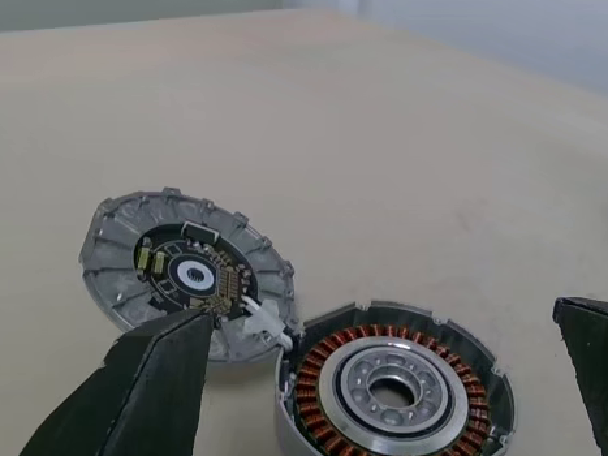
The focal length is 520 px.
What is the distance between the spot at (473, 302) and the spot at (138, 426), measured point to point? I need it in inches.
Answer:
9.1 inches
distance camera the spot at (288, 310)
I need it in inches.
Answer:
8.2 inches
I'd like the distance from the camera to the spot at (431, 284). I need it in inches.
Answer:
10.9 inches
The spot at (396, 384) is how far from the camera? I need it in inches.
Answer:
7.6 inches
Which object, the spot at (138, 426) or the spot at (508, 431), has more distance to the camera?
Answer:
the spot at (508, 431)
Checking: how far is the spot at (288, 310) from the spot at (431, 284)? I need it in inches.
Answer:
4.1 inches
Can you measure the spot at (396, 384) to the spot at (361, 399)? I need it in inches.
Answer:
0.7 inches
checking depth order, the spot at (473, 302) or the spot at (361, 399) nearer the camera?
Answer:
the spot at (361, 399)
